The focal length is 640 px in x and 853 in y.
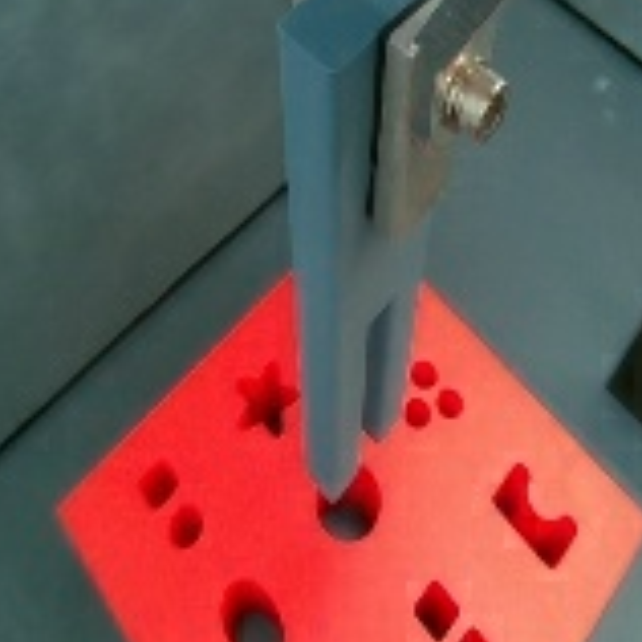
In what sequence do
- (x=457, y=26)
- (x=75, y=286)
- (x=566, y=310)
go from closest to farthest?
(x=457, y=26) → (x=75, y=286) → (x=566, y=310)

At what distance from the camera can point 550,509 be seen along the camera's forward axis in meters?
0.350

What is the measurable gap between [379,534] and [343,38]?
26.3 cm

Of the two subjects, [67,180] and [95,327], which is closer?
[67,180]

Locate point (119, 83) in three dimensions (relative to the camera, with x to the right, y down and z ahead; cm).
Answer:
(-13.3, -11.8, 41.9)

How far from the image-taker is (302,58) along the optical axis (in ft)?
0.383

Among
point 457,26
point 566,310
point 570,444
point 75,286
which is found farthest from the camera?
point 566,310

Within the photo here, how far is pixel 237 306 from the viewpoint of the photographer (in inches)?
18.27

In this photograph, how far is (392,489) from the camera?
1.167 ft

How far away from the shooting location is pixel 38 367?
0.422 m

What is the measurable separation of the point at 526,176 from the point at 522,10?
15.9cm

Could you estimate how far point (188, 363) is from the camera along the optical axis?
17.56 inches

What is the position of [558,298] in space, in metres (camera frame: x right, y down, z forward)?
(0.175, -0.013, 0.465)

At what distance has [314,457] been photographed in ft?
0.732

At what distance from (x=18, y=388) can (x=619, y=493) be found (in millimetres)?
372

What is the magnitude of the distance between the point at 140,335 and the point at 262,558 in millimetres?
174

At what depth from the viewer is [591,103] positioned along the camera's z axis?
54.5 centimetres

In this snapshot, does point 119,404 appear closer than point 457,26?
No

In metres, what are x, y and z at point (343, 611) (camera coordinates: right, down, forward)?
(0.012, 0.112, 0.330)

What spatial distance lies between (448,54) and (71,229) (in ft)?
1.186

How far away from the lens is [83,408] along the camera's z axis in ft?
1.420

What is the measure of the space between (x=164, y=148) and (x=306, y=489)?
20.9cm
